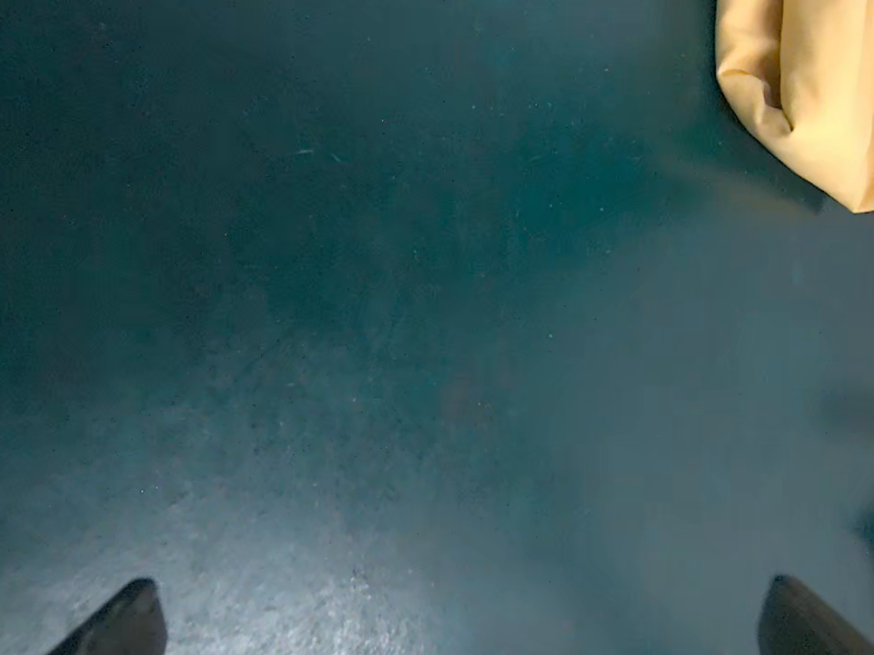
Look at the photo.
Would you say the yellow cloth located at (824, 77) is less than 40 centimetres from the gripper's fingertips?
A. Yes B. No
-> A.
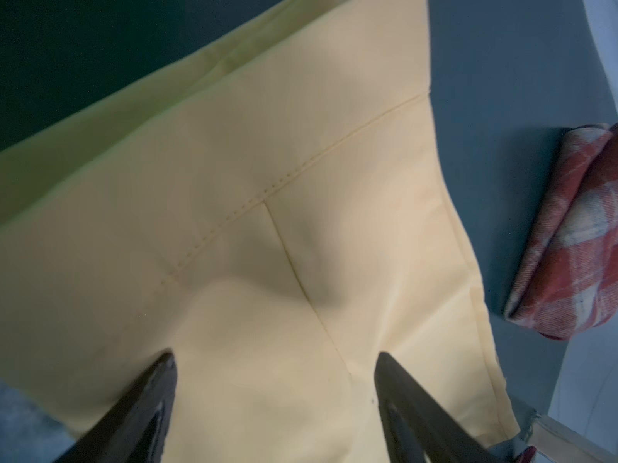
Would you say the cloth located at (554, 301) is less than 20 centimetres from the gripper's fingertips?
A. No B. Yes
-> A.
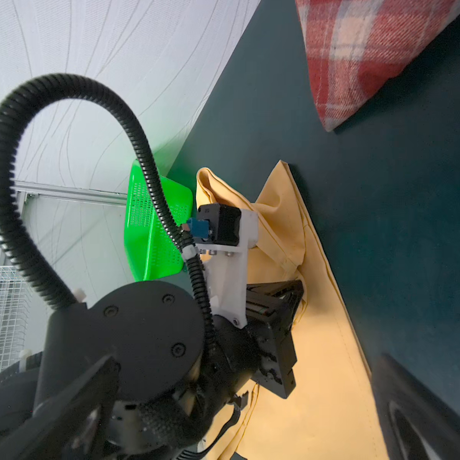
Would you say the cloth located at (321, 424) is less than 50 centimetres from the gripper's fingertips?
A. No B. Yes
-> B.
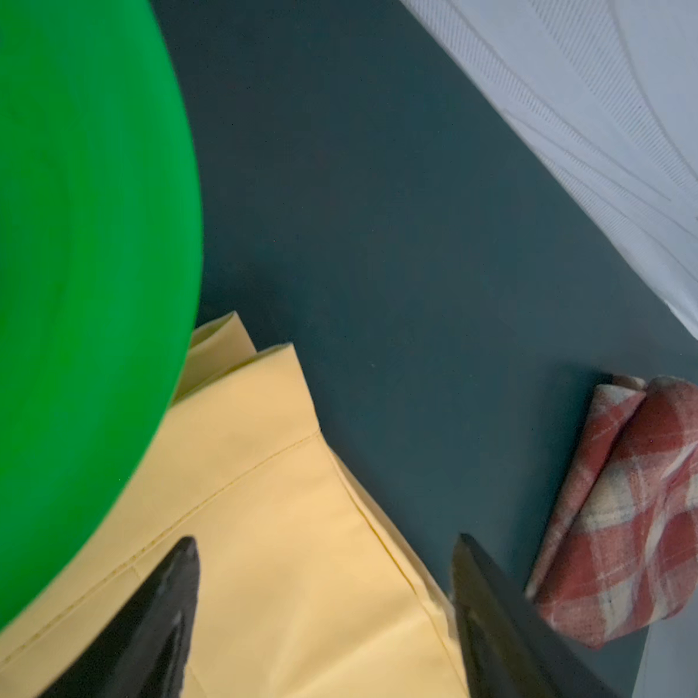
Would you say the yellow cloth located at (324, 610) is less than 5 centimetres from the gripper's fingertips?
A. No B. Yes
-> A.
